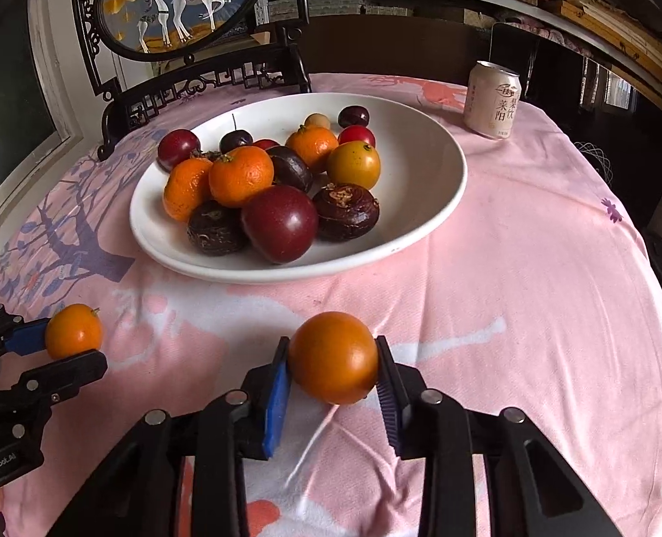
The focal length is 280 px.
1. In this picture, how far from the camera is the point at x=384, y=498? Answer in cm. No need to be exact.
About 8 cm from the camera.
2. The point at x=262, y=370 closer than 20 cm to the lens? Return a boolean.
True
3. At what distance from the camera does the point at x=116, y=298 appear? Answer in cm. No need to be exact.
16 cm or so.
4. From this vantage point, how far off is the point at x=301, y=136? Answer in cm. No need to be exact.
Roughly 18 cm from the viewpoint.
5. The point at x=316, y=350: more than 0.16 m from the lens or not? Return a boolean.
False
